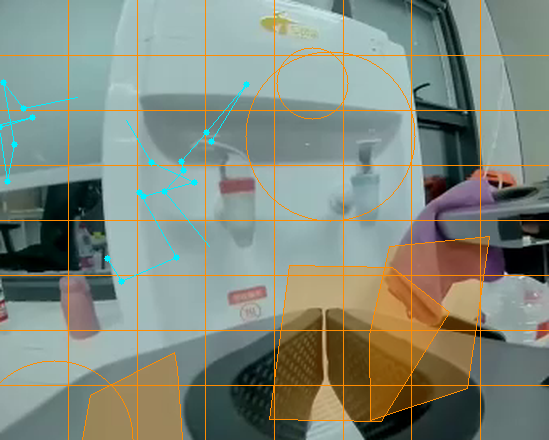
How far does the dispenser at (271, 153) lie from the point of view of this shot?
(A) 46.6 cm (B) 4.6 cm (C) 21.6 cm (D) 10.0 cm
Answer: (C)
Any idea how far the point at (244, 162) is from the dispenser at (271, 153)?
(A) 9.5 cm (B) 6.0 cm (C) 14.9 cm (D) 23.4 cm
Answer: (B)
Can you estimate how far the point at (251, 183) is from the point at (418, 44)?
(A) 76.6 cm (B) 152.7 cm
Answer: (B)
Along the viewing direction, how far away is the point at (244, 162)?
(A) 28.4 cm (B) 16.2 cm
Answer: (B)
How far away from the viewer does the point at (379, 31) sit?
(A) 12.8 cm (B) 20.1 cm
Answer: (B)
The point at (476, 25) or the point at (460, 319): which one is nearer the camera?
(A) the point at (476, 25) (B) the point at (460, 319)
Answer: (B)
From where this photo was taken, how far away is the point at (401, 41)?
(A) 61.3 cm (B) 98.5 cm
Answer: (B)
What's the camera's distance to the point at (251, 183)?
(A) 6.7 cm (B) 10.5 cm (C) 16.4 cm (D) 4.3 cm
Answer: (C)
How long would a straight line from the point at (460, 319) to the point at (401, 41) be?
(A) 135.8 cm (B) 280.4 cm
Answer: (A)
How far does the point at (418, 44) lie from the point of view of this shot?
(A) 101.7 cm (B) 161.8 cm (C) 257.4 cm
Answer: (A)
